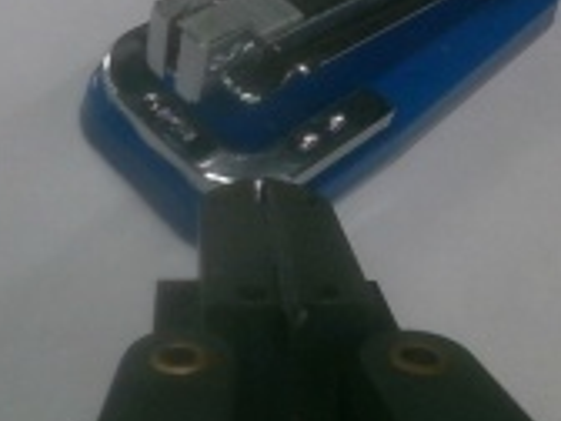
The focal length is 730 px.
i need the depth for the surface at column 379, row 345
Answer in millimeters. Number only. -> 75
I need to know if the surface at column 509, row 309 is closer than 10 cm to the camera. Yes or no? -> No.
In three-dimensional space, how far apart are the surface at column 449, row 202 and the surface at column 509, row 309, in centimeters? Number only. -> 2.8
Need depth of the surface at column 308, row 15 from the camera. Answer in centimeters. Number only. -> 15.1
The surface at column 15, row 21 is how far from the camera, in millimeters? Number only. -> 180
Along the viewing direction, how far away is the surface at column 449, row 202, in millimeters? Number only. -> 170
